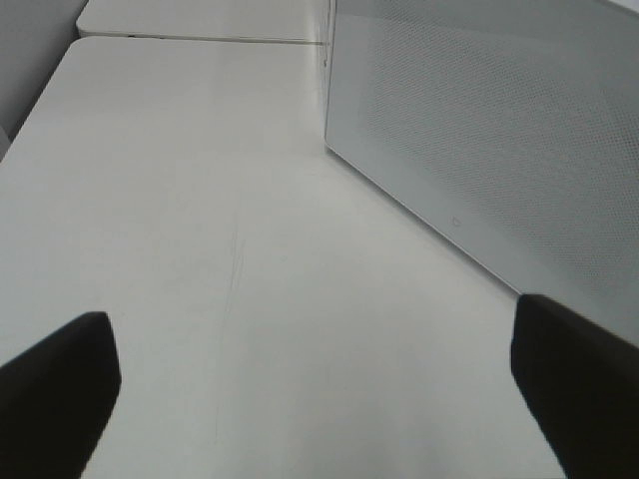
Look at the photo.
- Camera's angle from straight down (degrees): 40
